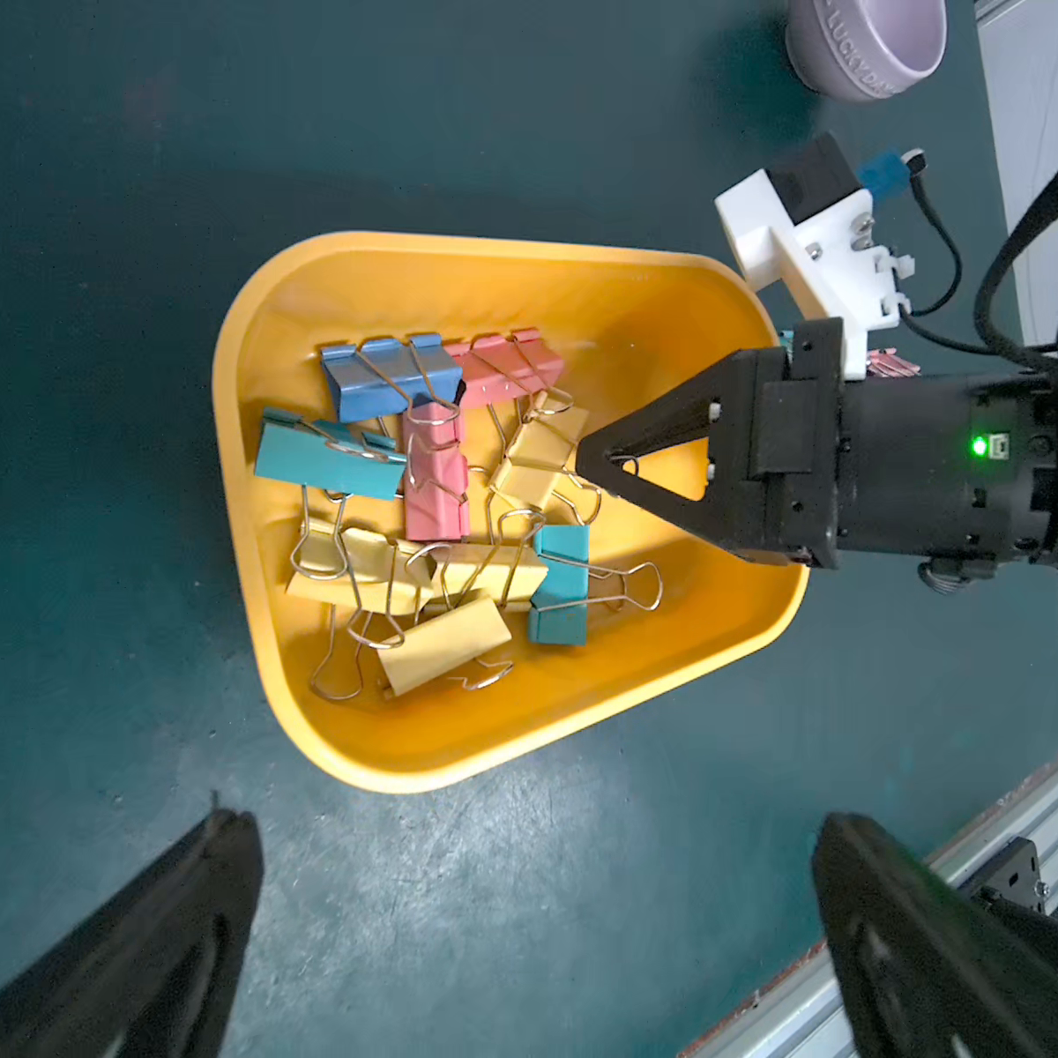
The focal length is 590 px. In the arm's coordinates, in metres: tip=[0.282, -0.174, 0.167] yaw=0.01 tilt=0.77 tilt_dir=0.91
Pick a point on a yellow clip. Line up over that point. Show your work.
Yellow clip: pixel (456, 637)
Where the gripper would land: (338, 702)
Error right in the image ≈ 0.039 m
Error up in the image ≈ 0.022 m
Image right, in the arm's axes = (cos(yaw), sin(yaw)) = (cos(0.01), sin(0.01)) = (1.000, 0.010)
Image up, in the arm's axes = (-sin(yaw), cos(yaw)) = (-0.010, 1.000)
Move = error right × image right + error up × image up = 0.039 × (1.000, 0.010) + 0.022 × (-0.010, 1.000) = (0.039, 0.022) m
Target = tip + move = (0.282, -0.174) + (0.039, 0.022) = (0.321, -0.152) m
Length of the move = √(0.039² + 0.022²) = 0.045 m
Lined up before the move (within 0.02 m)? 0.045 ≥ 0.02, so no
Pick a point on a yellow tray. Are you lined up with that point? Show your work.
Yellow tray: pixel (638, 314)
Where the gripper would land: (338, 702)
Error right in the image ≈ 0.129 m
Error up in the image ≈ 0.159 m
Image right, in the arm's axes = (cos(yaw), sin(yaw)) = (cos(0.01), sin(0.01)) = (1.000, 0.010)
Image up, in the arm's axes = (-sin(yaw), cos(yaw)) = (-0.010, 1.000)
Move = error right × image right + error up × image up = 0.129 × (1.000, 0.010) + 0.159 × (-0.010, 1.000) = (0.127, 0.160) m
Target = tip + move = (0.282, -0.174) + (0.127, 0.160) = (0.409, -0.014) m
Length of the move = √(0.127² + 0.160²) = 0.204 m
Lined up (within 0.02 m)? 0.204 ≥ 0.02, so no
